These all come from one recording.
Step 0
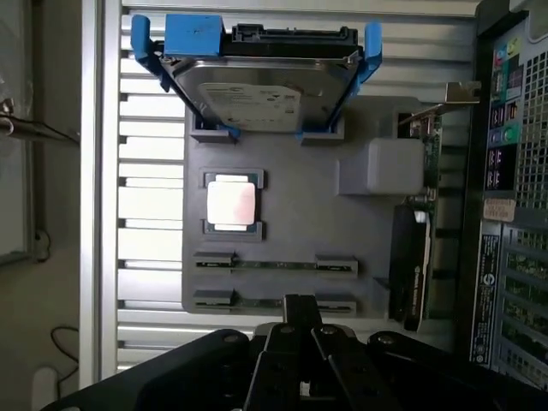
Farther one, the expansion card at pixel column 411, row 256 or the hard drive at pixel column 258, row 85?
The expansion card.
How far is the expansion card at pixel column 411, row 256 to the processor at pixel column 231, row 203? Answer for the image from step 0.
15.3 cm.
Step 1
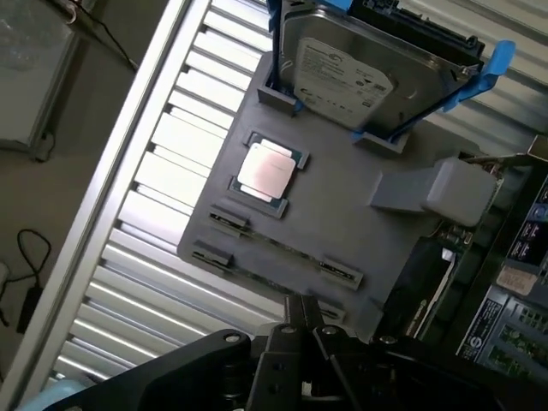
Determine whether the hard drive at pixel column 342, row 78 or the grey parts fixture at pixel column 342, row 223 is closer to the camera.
The hard drive.
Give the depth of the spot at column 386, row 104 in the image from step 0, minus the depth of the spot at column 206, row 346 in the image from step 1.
20.9 cm.
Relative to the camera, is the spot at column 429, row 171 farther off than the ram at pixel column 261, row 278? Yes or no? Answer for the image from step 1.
No.
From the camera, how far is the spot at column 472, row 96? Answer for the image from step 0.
18.9 cm.
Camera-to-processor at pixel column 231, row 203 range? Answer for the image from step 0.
29.8 cm.
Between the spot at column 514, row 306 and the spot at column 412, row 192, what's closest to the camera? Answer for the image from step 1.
The spot at column 412, row 192.
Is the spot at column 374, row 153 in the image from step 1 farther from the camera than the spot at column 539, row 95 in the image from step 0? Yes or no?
Yes.
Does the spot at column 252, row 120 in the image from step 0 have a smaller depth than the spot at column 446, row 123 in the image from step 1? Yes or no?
Yes.
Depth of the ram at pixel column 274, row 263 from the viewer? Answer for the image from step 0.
31.3 cm.
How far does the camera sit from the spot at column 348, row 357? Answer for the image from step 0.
8.9 cm.
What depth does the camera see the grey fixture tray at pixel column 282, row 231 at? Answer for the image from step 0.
31.2 cm.
